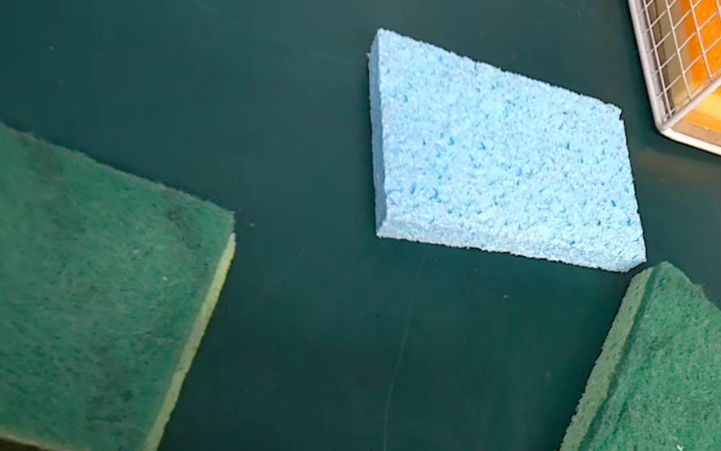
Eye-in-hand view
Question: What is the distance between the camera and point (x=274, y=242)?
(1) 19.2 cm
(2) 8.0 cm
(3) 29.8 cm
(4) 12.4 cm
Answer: 1

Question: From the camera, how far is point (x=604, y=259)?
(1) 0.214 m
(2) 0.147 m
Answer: 1

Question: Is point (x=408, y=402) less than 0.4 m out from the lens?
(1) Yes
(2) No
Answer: 1

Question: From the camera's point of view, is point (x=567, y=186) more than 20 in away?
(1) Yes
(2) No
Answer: 2

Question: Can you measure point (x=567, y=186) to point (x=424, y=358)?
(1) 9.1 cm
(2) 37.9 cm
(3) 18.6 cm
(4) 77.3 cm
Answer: 1

